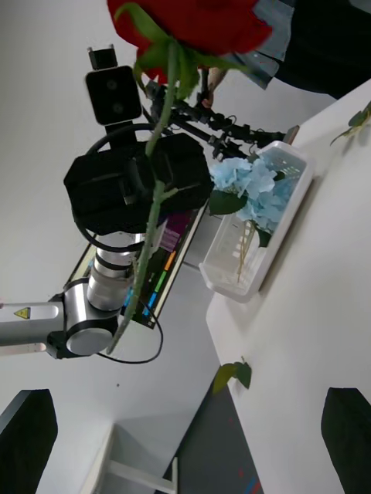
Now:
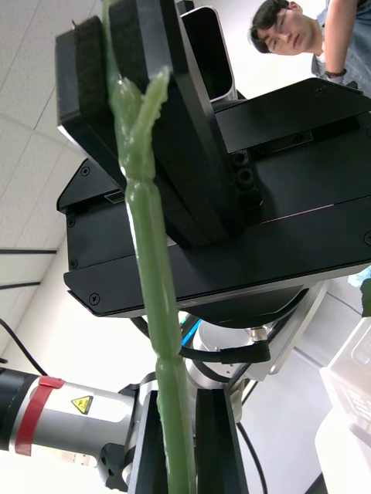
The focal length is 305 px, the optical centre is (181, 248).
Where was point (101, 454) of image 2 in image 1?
[48, 339]
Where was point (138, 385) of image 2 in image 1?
[63, 293]
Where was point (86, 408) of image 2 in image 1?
[28, 315]
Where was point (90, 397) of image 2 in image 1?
[28, 308]
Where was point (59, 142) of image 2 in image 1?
out of view
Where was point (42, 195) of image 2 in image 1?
out of view
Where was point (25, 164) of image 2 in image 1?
out of view
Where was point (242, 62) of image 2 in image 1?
out of view
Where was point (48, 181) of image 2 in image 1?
out of view
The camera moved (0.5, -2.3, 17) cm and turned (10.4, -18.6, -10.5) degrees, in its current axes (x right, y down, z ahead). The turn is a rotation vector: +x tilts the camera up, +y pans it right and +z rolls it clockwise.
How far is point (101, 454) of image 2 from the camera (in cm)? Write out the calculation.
Same point in image 1: (48, 339)
Lens distortion: too large to triangulate
Depth ≈ 35.6 cm
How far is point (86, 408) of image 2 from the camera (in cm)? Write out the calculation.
Same point in image 1: (28, 315)
Lens distortion: small
Corrected for the turn = (28, 315) rotated by (-10.4, 18.6, 10.5) degrees = (120, 346)
Disparity in y = 346 - 408 = -62 px
Pixels from centre = 346 - 248 = 98 px
Depth = (focal length * move down - pixels from centre * move ahead) / disparity = (305 * (-2.3) - 98 * 17) / (-62) = (-701.5 - 1666) / (-62) = -2367.5 / (-62) = 38.2 cm
